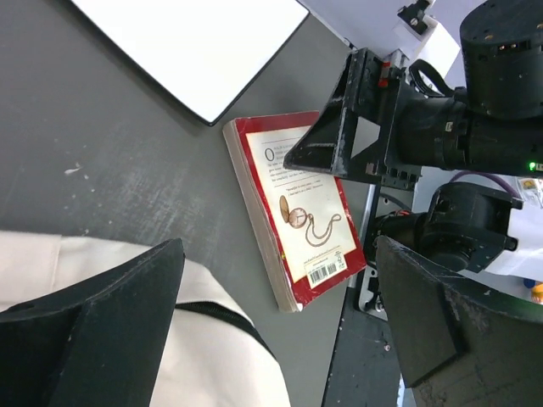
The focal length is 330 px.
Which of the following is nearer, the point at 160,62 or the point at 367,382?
the point at 160,62

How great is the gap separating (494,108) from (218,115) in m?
0.22

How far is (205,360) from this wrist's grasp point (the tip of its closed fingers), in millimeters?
146

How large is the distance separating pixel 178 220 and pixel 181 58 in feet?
0.50

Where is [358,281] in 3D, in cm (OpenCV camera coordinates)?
(10.2, 9.5, 40.7)

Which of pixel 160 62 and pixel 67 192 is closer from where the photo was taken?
pixel 67 192

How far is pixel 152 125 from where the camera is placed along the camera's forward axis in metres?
0.30

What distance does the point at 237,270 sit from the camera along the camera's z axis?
325 mm

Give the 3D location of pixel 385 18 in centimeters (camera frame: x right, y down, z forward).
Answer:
(16.5, -28.0, 49.4)

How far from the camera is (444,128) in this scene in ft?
0.79

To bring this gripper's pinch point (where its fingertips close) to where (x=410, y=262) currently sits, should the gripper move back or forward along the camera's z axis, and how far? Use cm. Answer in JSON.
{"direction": "back", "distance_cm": 3.9}

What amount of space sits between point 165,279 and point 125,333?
3.2 cm

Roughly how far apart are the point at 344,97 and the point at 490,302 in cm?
22.0

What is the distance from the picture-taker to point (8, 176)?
23.7cm

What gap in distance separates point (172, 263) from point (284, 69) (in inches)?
12.81

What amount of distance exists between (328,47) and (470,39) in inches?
11.42

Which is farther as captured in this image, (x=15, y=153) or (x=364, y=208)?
(x=364, y=208)

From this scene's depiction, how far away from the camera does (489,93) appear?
0.20 m

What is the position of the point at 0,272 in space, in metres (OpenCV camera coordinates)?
(-0.180, 0.045, 0.214)

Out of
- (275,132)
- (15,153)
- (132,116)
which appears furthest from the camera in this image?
(275,132)

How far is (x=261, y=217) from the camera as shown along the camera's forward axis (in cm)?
32.9

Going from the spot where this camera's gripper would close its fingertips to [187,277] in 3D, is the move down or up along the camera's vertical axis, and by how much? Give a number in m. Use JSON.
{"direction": "down", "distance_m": 0.036}

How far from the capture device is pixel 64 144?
10.23 inches

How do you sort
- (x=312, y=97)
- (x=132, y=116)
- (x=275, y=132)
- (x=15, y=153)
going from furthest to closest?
(x=312, y=97)
(x=275, y=132)
(x=132, y=116)
(x=15, y=153)

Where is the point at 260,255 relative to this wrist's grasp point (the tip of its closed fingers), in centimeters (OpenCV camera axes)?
(-1.7, 3.4, 19.2)

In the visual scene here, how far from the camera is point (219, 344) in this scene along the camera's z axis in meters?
0.24

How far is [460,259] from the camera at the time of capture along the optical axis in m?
0.32
